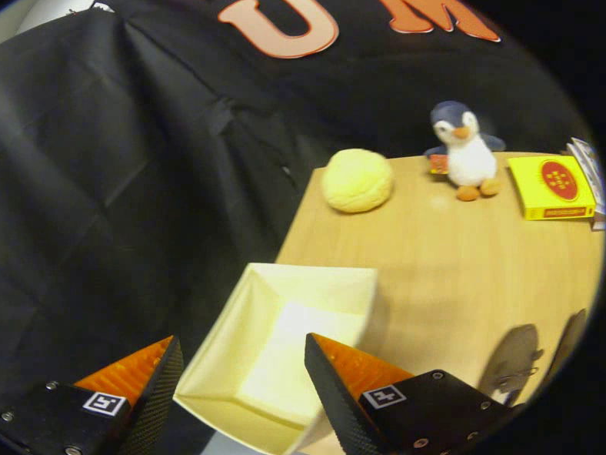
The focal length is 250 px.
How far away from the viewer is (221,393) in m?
0.329

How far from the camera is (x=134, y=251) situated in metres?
0.601

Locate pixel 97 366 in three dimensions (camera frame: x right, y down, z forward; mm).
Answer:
(-559, 474, 435)

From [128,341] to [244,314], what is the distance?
0.500 metres

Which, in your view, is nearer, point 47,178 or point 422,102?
point 47,178

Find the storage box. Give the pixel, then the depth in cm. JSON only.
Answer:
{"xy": [276, 350], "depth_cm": 42.0}

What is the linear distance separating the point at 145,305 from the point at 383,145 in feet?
3.162

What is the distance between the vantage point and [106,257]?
20.69 inches

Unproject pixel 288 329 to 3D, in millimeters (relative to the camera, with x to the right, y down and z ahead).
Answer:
(-18, 221, 447)

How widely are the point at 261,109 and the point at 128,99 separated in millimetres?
490

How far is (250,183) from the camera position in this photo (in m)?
1.024

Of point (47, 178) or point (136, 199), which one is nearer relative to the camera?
point (47, 178)

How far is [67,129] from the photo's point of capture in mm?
416

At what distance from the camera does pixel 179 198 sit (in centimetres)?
73.5

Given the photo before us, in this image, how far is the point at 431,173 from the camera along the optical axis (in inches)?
23.01

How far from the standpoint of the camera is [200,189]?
845 millimetres

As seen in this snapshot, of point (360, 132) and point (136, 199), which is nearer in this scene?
point (136, 199)

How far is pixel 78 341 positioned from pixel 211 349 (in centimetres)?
50.5
